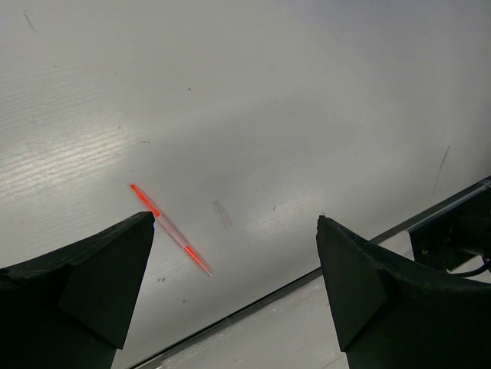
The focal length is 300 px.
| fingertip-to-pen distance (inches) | 9 |
